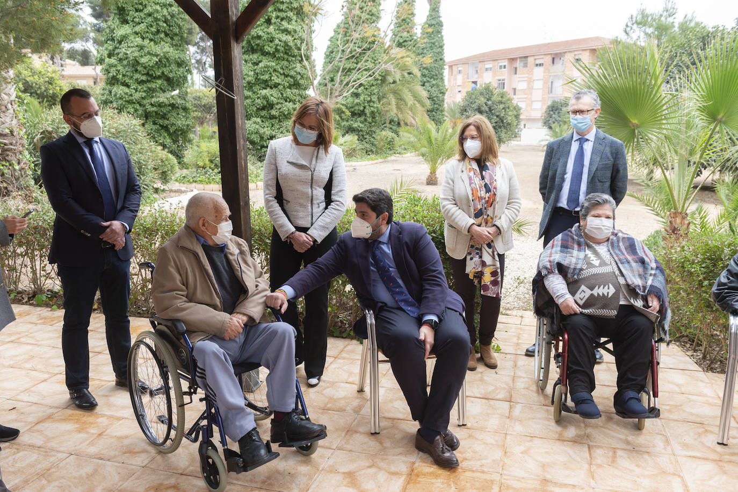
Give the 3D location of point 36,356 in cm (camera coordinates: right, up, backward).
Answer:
(-240, -80, -391)

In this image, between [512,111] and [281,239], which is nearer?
[281,239]

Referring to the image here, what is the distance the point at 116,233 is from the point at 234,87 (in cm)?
120

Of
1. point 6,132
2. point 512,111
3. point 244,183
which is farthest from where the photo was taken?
point 512,111

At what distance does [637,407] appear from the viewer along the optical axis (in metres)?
2.71

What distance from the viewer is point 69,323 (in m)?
3.10

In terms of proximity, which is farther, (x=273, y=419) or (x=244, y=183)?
(x=244, y=183)

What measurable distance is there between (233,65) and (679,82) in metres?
4.65

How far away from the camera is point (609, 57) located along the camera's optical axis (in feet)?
13.7

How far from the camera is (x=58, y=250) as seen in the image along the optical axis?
301 centimetres

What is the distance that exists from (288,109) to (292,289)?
14778 mm

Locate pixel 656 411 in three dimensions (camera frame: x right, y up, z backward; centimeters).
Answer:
(145, -84, -273)

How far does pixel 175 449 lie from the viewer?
2.60m

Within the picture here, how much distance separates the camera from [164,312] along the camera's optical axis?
243 centimetres

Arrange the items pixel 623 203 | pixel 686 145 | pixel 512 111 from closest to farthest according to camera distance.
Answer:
pixel 686 145 < pixel 623 203 < pixel 512 111

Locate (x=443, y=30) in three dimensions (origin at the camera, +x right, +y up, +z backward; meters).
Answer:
(3.85, 11.13, -27.98)

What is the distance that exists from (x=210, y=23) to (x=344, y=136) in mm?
17069

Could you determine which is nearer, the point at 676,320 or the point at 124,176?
the point at 124,176

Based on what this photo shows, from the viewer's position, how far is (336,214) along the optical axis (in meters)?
3.36

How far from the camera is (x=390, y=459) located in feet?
8.63

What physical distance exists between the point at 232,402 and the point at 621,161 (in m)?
2.72

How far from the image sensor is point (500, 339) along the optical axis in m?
4.21

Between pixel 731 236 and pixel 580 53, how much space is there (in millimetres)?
39786
